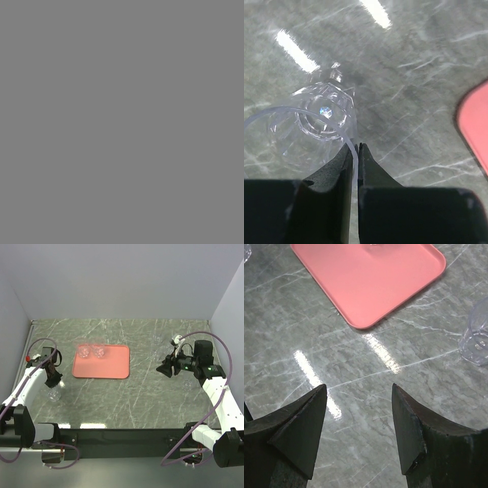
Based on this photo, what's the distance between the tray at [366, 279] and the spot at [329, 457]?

342mm

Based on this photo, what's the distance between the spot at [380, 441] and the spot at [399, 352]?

156mm

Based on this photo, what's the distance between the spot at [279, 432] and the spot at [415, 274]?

394mm

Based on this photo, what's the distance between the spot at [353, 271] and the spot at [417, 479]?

417mm

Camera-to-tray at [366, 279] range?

403mm

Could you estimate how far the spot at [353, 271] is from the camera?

414mm

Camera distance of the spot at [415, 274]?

384mm

